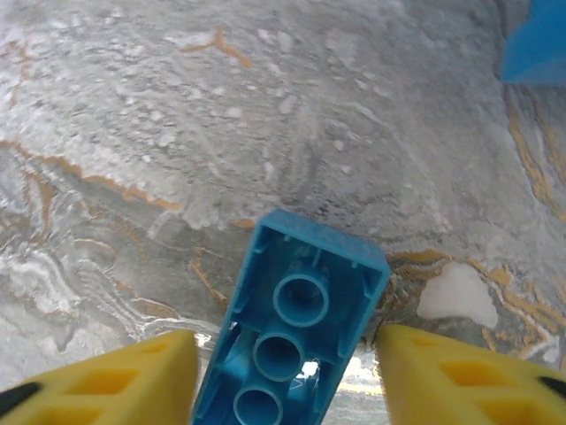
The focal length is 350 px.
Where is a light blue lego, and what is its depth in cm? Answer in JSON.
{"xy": [276, 354], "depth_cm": 8.9}
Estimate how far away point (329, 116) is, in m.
0.096
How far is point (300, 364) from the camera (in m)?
0.082
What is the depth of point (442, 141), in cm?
9.1
